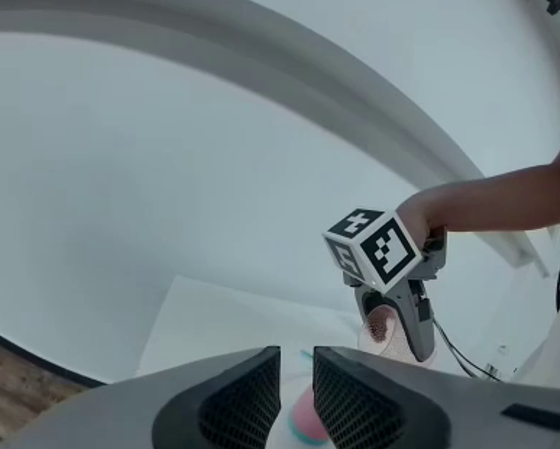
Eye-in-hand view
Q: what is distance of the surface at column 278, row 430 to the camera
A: 10.0in
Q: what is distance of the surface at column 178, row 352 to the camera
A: 13.6in
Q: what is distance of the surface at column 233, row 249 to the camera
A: 26.4in
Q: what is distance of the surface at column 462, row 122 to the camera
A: 23.0in
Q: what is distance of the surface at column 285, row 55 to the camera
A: 22.5in
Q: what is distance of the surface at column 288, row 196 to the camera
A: 26.3in
